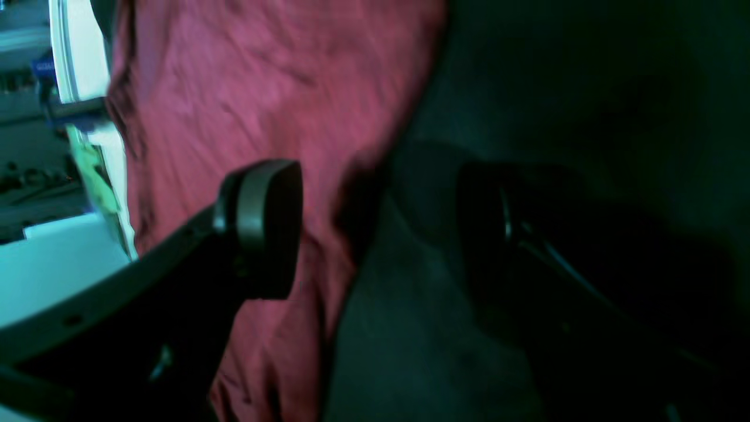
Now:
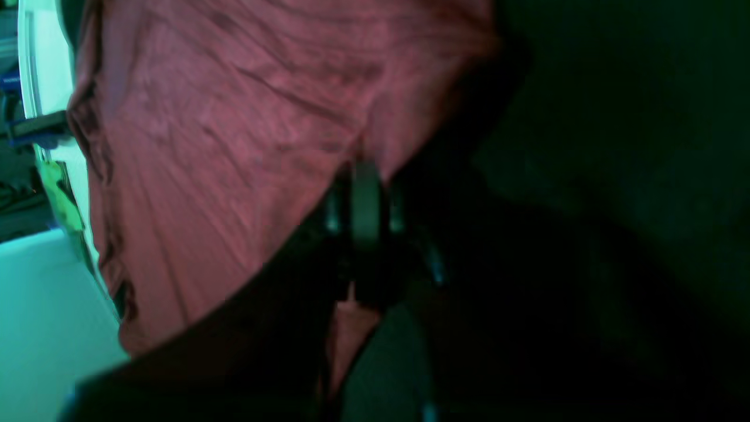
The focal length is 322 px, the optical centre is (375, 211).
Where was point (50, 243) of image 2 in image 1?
[86, 225]
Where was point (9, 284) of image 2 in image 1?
[51, 262]
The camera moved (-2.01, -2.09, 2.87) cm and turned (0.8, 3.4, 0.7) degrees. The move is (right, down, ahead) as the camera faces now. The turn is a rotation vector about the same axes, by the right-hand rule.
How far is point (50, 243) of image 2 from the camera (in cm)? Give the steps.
Same point in image 1: (86, 225)
Lens distortion: small
With the camera's turn undone = (86, 225) rotated by (-0.8, -3.4, -0.7) degrees = (49, 234)
Parallax in y = 234 - 243 = -9 px, too small to triangulate
Depth by eye ≈ 94.2 cm
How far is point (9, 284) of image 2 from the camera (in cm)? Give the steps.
Same point in image 1: (51, 262)
Lens distortion: too large to triangulate
Depth by eye ≈ 83.3 cm
